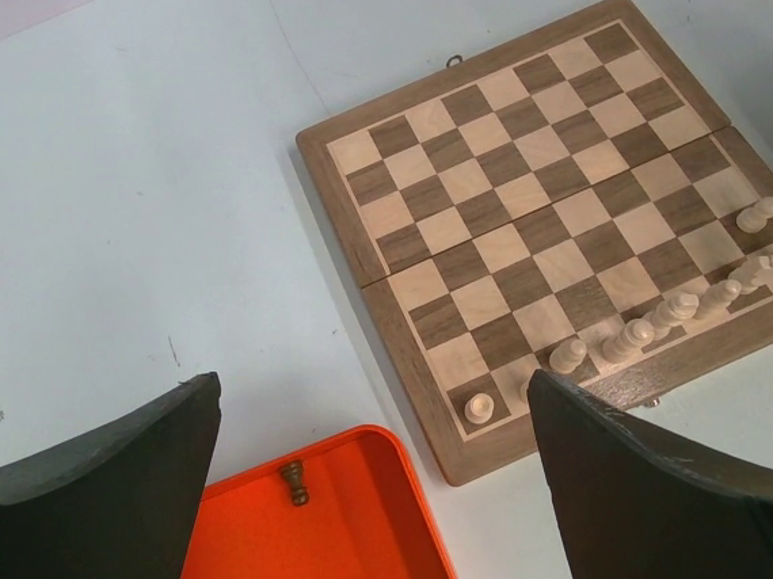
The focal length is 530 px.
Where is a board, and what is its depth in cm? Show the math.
Pixel: (521, 198)
Opposite edges: (372, 312), (746, 143)
Span in the image = √((746 - 372)² + (312 - 143)²) = 410 px
Actual span ≈ 28.4 cm
Distance = focal length · actual span / span in the image = 530 · 28.4 / 410 = 36.7 cm
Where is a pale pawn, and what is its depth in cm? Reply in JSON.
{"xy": [753, 218], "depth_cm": 33.7}
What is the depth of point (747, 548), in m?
0.06
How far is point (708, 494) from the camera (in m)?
0.07
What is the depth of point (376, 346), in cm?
37.5
